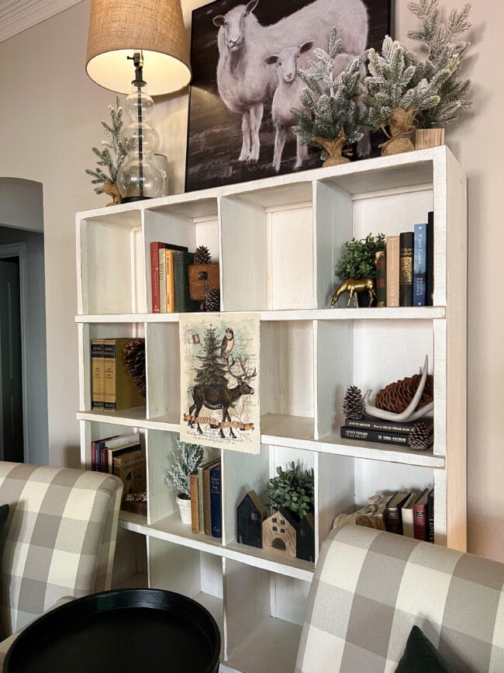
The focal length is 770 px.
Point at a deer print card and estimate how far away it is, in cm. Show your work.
Pixel: (219, 379)
Endpoints: (216, 314), (224, 448)
Size in pixels = √((224 − 216)² + (448 − 314)²) = 134 px
True size ≈ 36.2 cm
Depth = focal length × true size ÷ size in pixels = 770 × 36.2 ÷ 134 = 208.0 cm
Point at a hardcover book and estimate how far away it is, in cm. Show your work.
Pixel: (430, 259)
Endpoints: (429, 305), (430, 210)
Size in pixels = √((430 − 429)² + (305 − 210)²) = 95 px
True size ≈ 22.2 cm
Depth = focal length × true size ÷ size in pixels = 770 × 22.2 ÷ 95 = 179.9 cm
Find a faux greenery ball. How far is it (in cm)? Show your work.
Pixel: (291, 490)
Endpoints: (277, 467), (309, 511)
Size in pixels = √((309 − 277)² + (511 − 467)²) = 54 px
True size ≈ 15.2 cm
Depth = focal length × true size ÷ size in pixels = 770 × 15.2 ÷ 54 = 216.7 cm
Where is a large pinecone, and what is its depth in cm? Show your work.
Pixel: (404, 393)
Endpoints: (374, 403), (433, 385)
Size in pixels = √((433 − 374)² + (403 − 385)²) = 62 px
True size ≈ 15.3 cm
Depth = focal length × true size ÷ size in pixels = 770 × 15.3 ÷ 62 = 190.0 cm
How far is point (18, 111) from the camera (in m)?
2.897
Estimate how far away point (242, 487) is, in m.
2.145
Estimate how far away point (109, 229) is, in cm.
248.9
